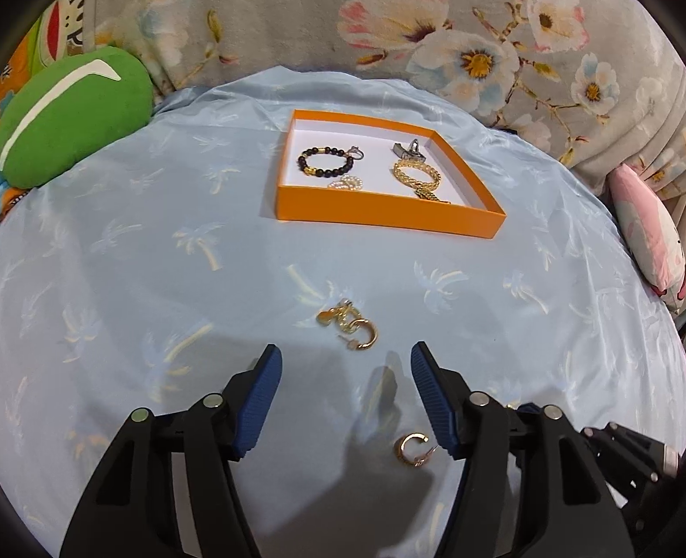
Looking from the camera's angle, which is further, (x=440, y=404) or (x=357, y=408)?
(x=357, y=408)

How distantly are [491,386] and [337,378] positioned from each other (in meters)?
0.10

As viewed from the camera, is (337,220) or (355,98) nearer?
(337,220)

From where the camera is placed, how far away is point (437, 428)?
76 millimetres

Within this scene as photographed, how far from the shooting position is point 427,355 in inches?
4.04

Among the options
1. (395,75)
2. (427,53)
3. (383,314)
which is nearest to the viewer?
(383,314)

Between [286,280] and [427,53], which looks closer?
[286,280]

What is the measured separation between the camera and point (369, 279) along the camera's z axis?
0.574 ft

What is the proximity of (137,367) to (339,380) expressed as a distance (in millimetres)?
110

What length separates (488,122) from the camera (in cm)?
44.7

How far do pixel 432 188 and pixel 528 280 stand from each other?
0.464 ft

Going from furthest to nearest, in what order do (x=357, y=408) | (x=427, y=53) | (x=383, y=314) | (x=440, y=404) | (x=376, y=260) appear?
1. (x=427, y=53)
2. (x=376, y=260)
3. (x=383, y=314)
4. (x=357, y=408)
5. (x=440, y=404)

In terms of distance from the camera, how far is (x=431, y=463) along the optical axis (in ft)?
0.34

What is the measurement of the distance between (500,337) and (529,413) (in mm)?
105

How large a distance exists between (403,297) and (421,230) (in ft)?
0.26

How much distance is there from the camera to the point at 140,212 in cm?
18.1

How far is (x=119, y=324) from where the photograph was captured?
4.63 inches

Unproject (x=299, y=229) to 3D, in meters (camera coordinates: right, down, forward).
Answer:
(-0.032, -0.037, 0.196)

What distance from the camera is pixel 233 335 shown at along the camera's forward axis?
13.3cm

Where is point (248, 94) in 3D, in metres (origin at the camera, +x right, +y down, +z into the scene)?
(-0.159, -0.307, 0.349)

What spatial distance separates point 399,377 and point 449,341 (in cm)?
4.3

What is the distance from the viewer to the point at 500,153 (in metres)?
0.37

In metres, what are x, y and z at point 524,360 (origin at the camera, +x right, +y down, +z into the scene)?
(0.127, 0.057, 0.150)
